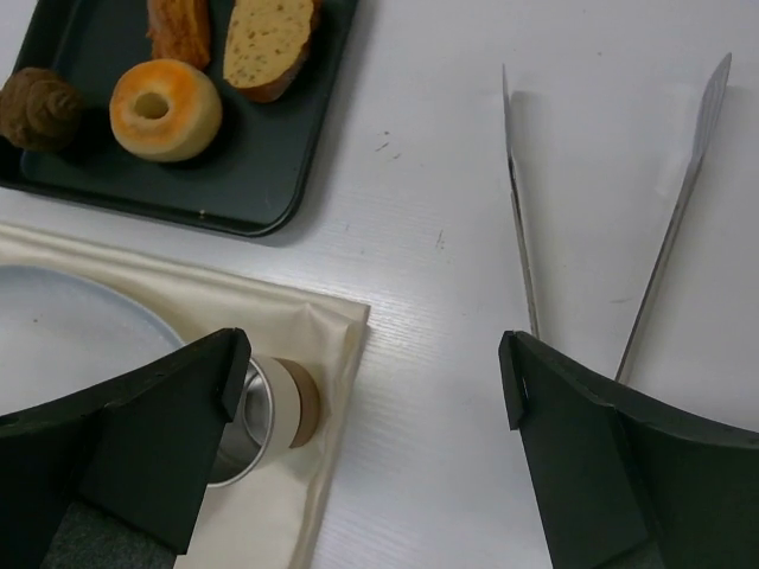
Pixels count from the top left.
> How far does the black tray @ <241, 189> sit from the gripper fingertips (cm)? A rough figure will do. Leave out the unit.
27
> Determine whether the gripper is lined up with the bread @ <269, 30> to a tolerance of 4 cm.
no
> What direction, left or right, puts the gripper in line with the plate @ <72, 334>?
left
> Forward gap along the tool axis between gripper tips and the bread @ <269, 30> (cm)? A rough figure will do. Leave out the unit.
31
